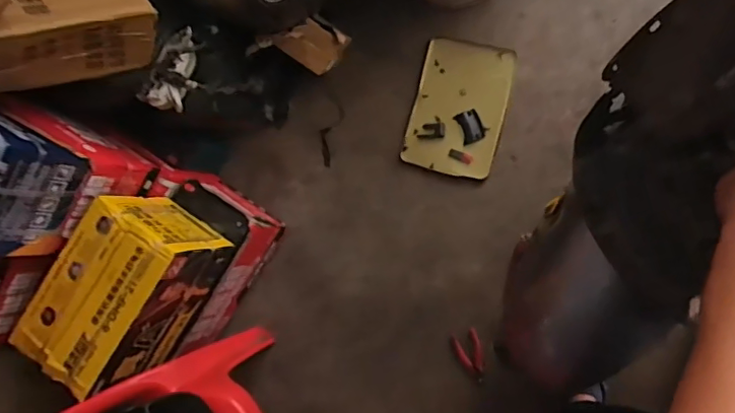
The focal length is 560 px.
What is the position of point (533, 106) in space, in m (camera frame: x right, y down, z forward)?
(0.378, -0.228, 1.238)

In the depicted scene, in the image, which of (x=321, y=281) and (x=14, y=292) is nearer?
(x=14, y=292)

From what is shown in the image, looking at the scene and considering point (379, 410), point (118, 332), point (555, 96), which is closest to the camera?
point (118, 332)

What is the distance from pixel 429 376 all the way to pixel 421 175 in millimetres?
473

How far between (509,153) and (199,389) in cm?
80.6

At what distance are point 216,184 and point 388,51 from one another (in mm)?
506

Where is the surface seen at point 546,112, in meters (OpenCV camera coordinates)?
(0.405, -0.212, 1.225)

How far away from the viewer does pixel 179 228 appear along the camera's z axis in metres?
1.151

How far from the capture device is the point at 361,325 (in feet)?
4.460

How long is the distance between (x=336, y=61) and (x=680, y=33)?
0.932 meters

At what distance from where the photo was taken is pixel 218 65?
123.1 centimetres

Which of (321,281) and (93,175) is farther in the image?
(321,281)

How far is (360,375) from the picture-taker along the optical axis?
4.483 ft

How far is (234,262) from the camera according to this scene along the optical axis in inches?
51.10

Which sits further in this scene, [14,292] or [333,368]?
[333,368]

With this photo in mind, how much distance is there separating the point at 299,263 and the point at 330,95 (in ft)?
1.330

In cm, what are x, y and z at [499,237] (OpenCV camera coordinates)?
(30.9, 7.2, 128.6)

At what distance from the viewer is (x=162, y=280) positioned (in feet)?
3.500

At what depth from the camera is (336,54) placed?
1.294m

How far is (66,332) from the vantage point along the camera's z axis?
1117 millimetres

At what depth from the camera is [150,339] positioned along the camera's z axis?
3.818ft

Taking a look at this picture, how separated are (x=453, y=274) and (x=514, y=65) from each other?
50.7 cm

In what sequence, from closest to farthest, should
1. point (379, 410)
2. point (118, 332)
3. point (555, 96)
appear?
point (118, 332), point (555, 96), point (379, 410)
